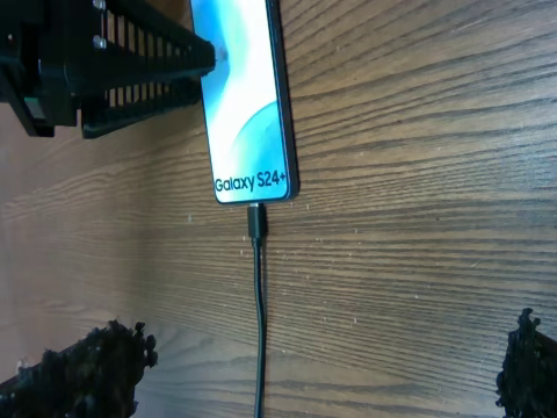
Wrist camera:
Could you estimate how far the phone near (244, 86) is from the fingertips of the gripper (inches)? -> 7.2
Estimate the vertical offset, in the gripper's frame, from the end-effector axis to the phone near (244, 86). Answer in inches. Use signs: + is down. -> -1.7
